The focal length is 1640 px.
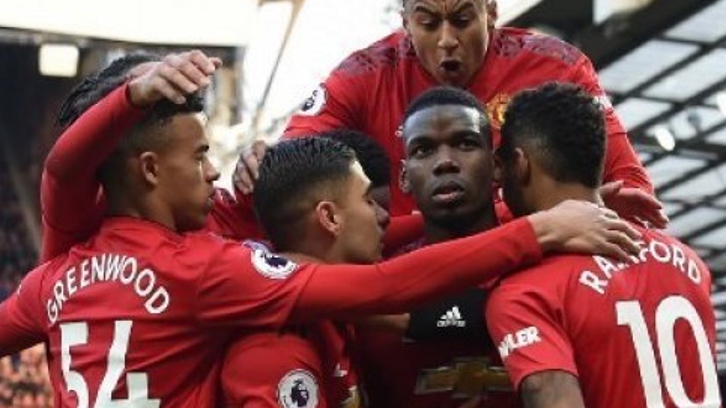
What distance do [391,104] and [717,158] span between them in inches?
796

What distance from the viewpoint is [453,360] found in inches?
165

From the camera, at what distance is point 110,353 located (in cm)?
401

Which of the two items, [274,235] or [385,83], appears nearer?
[274,235]

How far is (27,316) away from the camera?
451 centimetres

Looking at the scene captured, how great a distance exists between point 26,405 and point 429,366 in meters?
21.0

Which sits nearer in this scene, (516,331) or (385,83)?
(516,331)

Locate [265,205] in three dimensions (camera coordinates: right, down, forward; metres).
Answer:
(-0.25, 0.00, 4.19)

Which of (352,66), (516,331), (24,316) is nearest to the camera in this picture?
(516,331)

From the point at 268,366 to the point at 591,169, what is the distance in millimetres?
932

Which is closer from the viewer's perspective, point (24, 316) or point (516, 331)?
point (516, 331)

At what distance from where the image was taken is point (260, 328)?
3937mm

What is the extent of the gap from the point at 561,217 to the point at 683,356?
0.44m

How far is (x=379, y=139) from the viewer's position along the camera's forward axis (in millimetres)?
5198

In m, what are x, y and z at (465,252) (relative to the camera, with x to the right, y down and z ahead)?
(0.24, 0.11, 3.91)

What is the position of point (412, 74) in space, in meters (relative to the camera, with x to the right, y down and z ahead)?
(0.16, -0.41, 5.21)

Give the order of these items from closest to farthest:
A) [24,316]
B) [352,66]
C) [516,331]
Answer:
[516,331] → [24,316] → [352,66]

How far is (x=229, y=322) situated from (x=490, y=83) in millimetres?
1484

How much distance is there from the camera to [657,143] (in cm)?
2406

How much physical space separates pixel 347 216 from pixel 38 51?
86.8ft

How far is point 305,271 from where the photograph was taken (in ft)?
12.9

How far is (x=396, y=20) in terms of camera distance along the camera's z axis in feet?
73.9

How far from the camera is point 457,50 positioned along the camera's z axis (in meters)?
4.87
